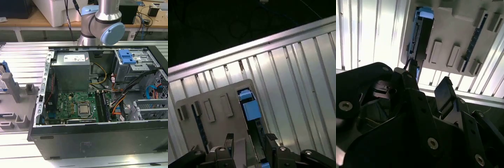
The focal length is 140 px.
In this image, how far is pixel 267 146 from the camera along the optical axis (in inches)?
5.47

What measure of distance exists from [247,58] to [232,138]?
9.86 inches

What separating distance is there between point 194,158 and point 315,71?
352mm

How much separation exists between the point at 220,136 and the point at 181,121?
109 mm

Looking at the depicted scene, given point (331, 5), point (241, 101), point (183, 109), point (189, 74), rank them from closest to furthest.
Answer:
1. point (241, 101)
2. point (183, 109)
3. point (189, 74)
4. point (331, 5)

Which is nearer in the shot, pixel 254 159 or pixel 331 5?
pixel 254 159

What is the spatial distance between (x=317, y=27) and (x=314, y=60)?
8.6cm

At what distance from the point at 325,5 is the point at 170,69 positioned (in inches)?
53.72

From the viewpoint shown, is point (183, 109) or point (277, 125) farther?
point (277, 125)

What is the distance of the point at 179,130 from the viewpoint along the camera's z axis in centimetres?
34.9

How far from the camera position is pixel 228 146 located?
125 millimetres

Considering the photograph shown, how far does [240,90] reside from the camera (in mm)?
317

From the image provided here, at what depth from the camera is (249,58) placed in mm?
360

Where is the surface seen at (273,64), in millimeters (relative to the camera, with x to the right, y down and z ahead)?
(56, -51, 368)

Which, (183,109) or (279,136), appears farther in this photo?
(279,136)

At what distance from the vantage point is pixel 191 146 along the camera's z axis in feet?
1.141

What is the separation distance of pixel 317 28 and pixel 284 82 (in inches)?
6.53

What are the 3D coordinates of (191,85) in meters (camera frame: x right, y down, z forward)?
(-0.160, 0.005, 0.352)

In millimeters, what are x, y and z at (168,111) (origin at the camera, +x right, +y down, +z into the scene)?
(-221, 72, 350)

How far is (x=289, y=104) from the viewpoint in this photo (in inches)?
14.41

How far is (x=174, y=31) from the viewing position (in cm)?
115.4

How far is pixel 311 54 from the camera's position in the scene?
0.369 m

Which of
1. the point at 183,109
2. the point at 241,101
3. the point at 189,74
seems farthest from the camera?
the point at 189,74
